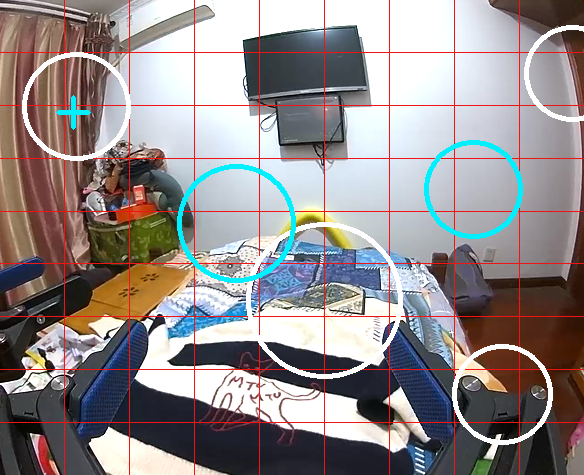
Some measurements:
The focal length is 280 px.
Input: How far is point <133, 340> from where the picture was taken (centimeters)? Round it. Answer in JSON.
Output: {"answer_cm": 9}
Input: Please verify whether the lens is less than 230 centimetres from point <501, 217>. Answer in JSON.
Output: {"answer": true}
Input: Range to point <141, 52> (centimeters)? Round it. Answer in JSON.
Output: {"answer_cm": 165}
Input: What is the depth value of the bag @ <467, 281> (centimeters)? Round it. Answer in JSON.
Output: {"answer_cm": 137}
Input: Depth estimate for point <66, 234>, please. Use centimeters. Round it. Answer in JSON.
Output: {"answer_cm": 145}
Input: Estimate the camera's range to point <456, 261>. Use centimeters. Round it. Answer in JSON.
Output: {"answer_cm": 153}
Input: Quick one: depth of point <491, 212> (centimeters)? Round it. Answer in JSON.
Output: {"answer_cm": 151}
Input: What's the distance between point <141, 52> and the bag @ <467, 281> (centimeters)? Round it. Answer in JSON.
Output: {"answer_cm": 281}
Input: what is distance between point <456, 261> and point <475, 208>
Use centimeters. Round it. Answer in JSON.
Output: {"answer_cm": 37}
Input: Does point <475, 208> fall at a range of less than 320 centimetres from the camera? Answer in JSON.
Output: {"answer": true}
